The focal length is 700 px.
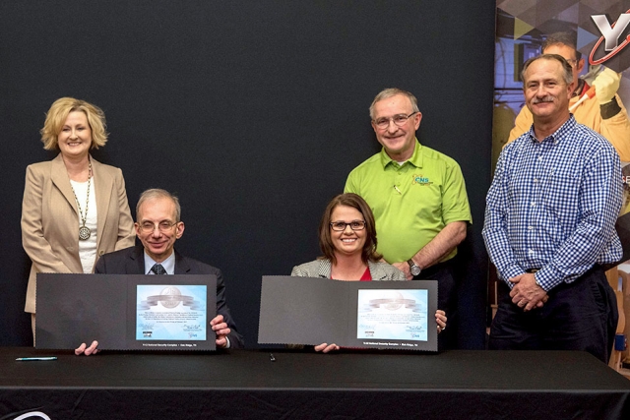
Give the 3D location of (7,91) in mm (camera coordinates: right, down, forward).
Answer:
(-1658, -637, 3750)

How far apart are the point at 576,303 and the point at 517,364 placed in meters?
0.77

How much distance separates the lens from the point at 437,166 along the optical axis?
3.43 m

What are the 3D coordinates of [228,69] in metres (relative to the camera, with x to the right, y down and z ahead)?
(-0.47, -0.77, 3.78)

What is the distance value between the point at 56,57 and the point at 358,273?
215cm

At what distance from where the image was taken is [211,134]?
3.80 meters

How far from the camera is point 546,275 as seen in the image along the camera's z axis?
2.75 m

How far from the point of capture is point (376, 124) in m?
3.40

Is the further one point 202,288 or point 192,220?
point 192,220

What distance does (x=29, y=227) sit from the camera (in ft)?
11.0

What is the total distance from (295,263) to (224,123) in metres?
0.86

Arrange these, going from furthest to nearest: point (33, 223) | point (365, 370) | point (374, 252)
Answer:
point (33, 223) > point (374, 252) > point (365, 370)

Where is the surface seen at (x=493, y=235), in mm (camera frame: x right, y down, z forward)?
(768, 110, 2988)

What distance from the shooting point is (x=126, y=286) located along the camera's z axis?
216 cm

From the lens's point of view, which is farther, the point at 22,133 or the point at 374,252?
the point at 22,133

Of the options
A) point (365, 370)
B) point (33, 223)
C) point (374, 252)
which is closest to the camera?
point (365, 370)

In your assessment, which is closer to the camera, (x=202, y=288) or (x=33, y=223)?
(x=202, y=288)

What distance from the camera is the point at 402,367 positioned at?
6.68 ft

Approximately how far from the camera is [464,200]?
3.42 m

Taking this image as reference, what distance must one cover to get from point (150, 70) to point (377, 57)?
1236 mm

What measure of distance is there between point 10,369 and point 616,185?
2316 mm

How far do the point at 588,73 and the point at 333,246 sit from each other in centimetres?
167

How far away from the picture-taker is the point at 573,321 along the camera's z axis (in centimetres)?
277
